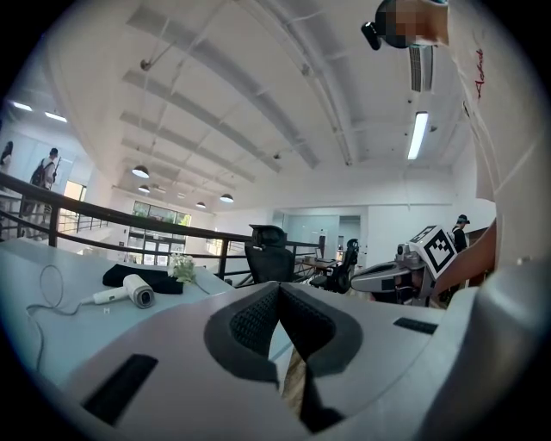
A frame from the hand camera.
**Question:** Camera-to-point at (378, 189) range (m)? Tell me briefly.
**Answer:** 3.00 metres, roughly.

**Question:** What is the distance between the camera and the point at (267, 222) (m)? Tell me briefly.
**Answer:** Roughly 4.88 metres from the viewpoint.

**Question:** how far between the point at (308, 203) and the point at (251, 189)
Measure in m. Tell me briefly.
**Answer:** About 2.86 metres.

